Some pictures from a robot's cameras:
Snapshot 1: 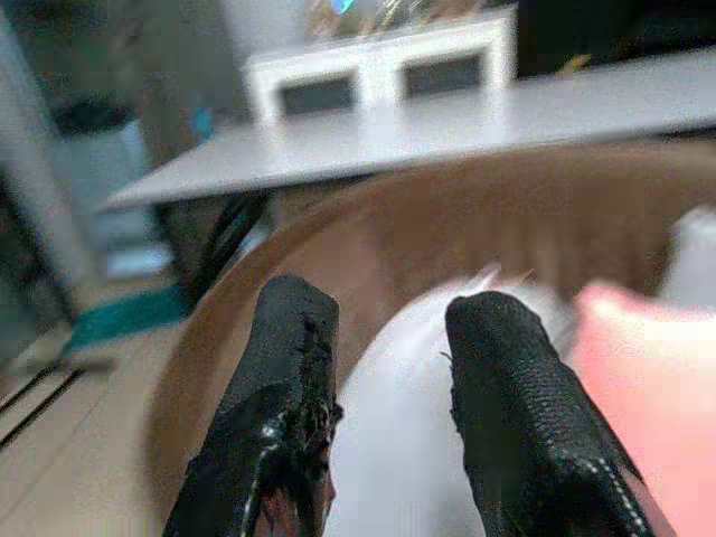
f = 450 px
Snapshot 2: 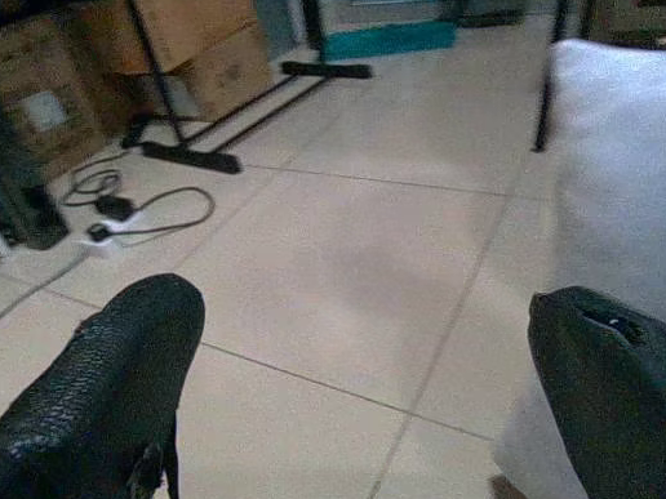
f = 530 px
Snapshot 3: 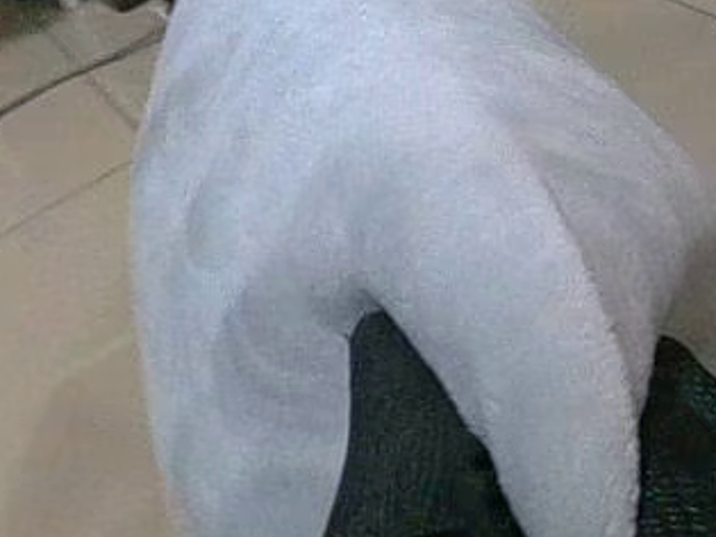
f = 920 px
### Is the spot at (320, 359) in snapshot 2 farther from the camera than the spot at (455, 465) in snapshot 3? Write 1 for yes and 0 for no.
1

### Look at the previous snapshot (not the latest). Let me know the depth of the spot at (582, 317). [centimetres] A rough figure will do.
8

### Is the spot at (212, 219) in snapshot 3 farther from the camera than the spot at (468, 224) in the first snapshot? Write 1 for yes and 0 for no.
0

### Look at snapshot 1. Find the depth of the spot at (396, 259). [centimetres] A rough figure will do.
53

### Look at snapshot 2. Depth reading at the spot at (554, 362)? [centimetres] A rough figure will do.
9

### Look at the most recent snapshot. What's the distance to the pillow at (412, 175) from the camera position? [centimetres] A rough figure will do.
8

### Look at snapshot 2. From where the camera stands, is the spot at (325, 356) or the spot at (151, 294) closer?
spot at (151, 294)

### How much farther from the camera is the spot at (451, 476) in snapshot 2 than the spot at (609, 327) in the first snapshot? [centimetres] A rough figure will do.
36

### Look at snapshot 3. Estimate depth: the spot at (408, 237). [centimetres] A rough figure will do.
8

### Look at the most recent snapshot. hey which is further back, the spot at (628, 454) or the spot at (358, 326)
spot at (358, 326)

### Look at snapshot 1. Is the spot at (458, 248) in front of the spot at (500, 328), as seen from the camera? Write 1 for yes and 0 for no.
0

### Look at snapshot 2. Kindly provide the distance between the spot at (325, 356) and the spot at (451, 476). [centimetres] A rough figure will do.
26

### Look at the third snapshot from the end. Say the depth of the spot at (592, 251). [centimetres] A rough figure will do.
50

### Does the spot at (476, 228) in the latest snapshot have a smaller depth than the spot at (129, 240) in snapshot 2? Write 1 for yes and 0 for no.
1

